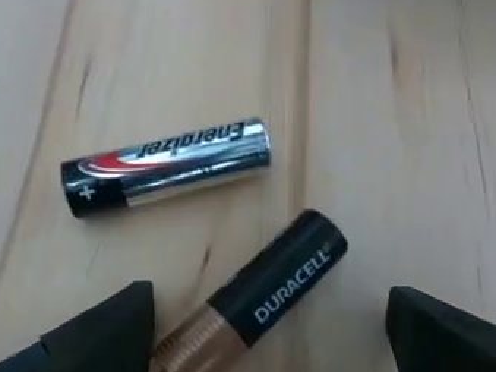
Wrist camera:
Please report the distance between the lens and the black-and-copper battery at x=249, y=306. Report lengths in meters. 0.103 m
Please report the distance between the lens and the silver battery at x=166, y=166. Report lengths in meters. 0.110 m
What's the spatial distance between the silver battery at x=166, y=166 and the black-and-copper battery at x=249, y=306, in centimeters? 3.7 cm
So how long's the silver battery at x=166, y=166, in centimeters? 4.9 cm
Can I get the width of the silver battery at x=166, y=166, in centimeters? 1.3 cm
